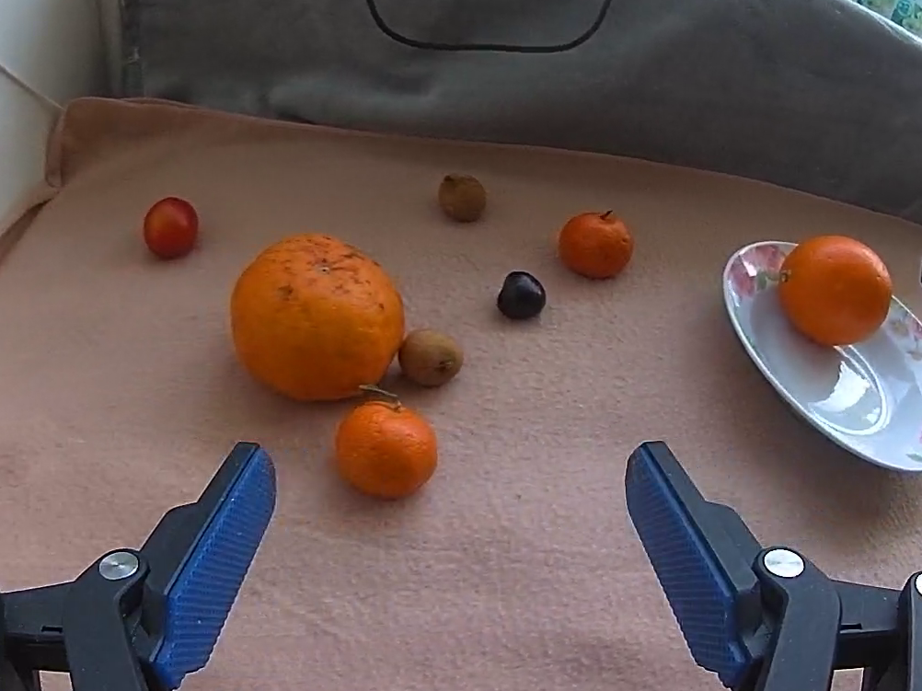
**the large orange located at (x=316, y=313) how wide
a) 4.2 inches
b) 2.7 inches**
b

**Of the grey blanket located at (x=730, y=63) and the white floral plate, which has the smaller depth?
a) the grey blanket
b) the white floral plate**
b

**From the camera, how far is the large orange located at (x=316, y=313)?
a) 26.3 inches
b) 14.5 inches
c) 8.0 inches
d) 4.4 inches**
c

